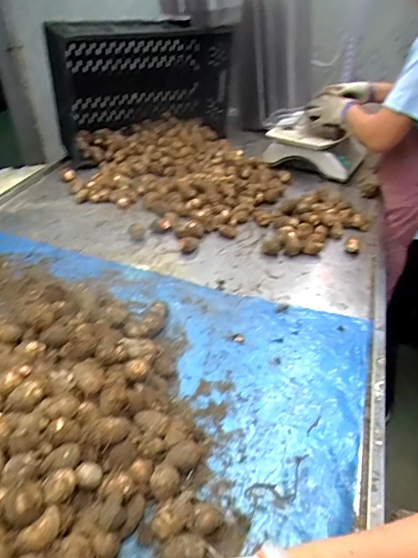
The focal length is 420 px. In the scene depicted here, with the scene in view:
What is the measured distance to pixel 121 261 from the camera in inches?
40.43

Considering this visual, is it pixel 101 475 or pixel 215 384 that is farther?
pixel 215 384

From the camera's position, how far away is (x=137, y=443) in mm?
618

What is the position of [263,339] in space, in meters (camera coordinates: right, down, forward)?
(0.104, 0.116, 0.808)

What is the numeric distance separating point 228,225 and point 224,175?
0.207 meters

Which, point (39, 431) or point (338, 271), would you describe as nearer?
point (39, 431)

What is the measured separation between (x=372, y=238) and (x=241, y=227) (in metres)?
0.330

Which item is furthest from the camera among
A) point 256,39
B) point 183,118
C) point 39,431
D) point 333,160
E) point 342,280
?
point 183,118

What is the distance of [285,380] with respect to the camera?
2.426 ft

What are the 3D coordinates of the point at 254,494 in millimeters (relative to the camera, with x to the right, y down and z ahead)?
(62, 298, 587)

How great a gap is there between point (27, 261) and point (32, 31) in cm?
141.9

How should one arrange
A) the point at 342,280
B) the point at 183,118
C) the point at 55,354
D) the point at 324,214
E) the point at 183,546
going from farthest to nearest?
the point at 183,118 > the point at 324,214 > the point at 342,280 > the point at 55,354 > the point at 183,546

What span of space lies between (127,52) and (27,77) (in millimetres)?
856

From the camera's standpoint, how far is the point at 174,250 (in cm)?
105.7

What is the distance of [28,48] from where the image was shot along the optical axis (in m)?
1.930

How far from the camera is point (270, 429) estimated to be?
66.6 centimetres

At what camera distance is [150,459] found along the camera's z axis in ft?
1.975

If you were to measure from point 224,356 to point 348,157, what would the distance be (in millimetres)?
837

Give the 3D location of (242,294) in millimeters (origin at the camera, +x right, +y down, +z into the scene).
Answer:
(71, 33, 910)

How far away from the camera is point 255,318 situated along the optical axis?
2.814 feet

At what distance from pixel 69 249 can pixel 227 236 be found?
396 millimetres

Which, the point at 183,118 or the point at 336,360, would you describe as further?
the point at 183,118

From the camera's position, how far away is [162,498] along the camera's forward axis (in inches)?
22.27
